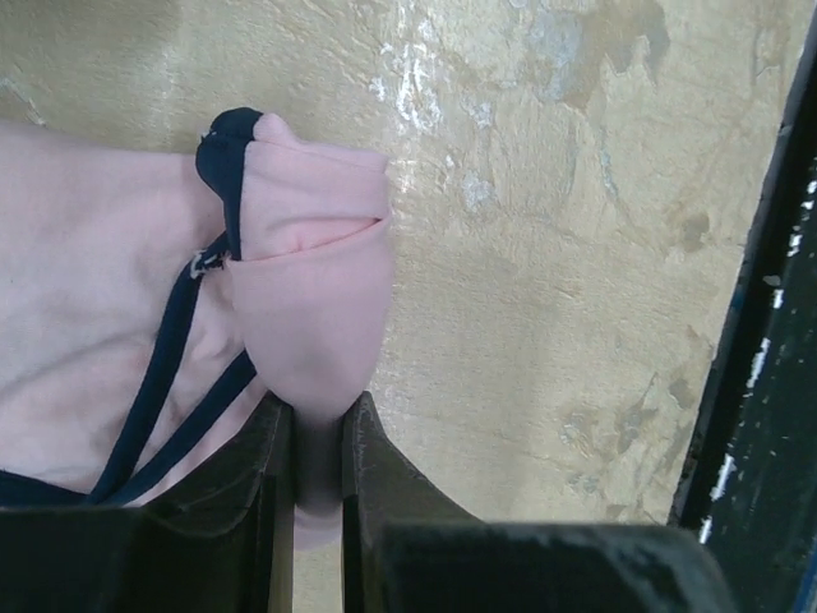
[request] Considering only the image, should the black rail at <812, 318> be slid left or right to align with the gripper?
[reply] left
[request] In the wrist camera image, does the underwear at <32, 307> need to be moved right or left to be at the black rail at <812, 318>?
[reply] right
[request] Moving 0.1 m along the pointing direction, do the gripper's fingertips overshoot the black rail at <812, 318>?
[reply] yes
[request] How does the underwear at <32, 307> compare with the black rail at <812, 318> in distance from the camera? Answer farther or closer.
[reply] closer
